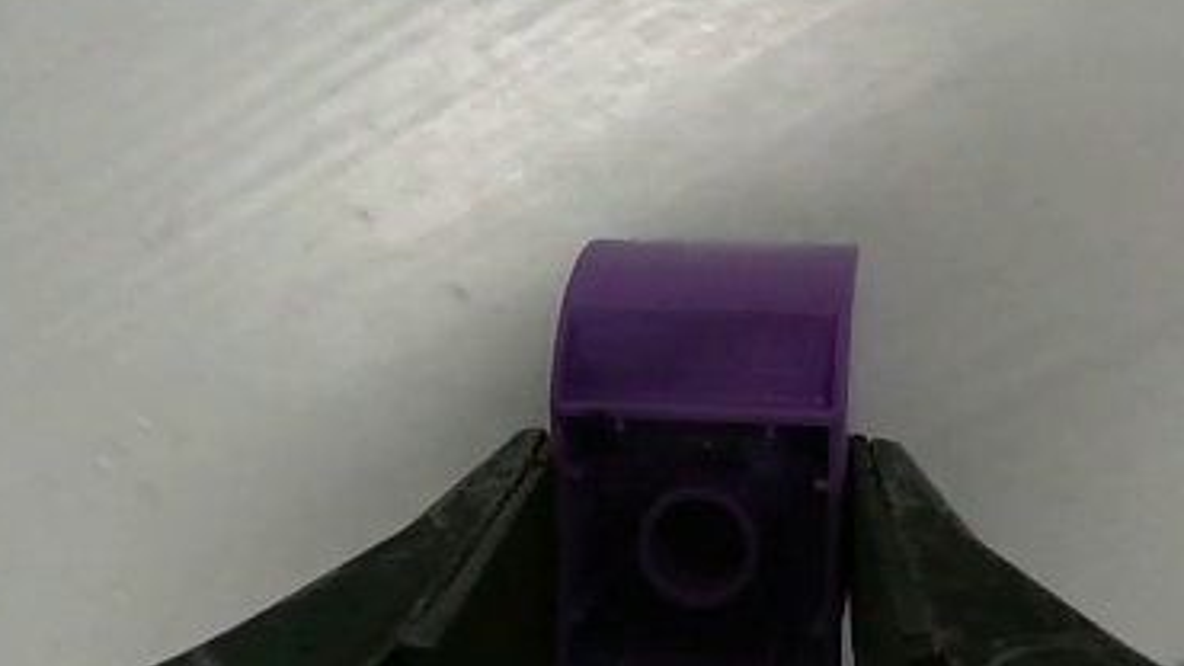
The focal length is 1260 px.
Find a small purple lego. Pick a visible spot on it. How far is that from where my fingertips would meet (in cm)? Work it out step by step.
Where the fingertips would meet: pixel (708, 468), depth ≈ 14.9 cm
Small purple lego: pixel (702, 353), depth ≈ 13.1 cm
Forward = object depth − fingertip depth = 13.1 − 14.9 = -1.8 cm
Right of the fingertips ≈ 0.0 cm
Down from the fingertips ≈ -1.4 cm
Total distance = √(forward² + right² + down²) = √((-1.8)² + 0.0² + (-1.4)²) = 2.3 cm
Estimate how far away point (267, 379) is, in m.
0.173
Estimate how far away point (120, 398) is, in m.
0.171
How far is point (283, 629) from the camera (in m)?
0.088
